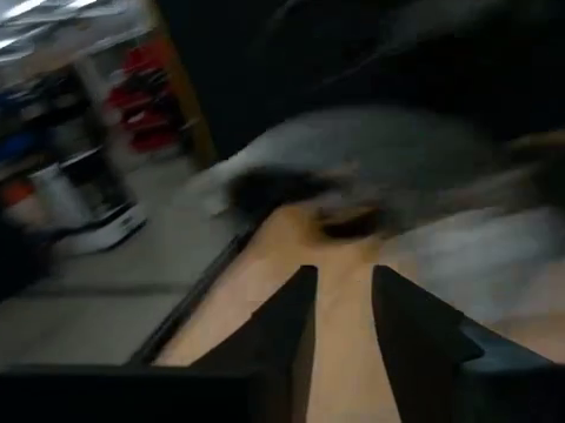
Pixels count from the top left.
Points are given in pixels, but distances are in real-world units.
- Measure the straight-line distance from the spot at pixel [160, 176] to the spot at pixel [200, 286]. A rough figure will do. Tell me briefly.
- I get 3.8 m.
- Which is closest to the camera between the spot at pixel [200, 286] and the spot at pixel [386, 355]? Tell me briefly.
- That's the spot at pixel [386, 355].
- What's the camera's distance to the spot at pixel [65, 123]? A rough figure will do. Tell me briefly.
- 3.0 m or so.
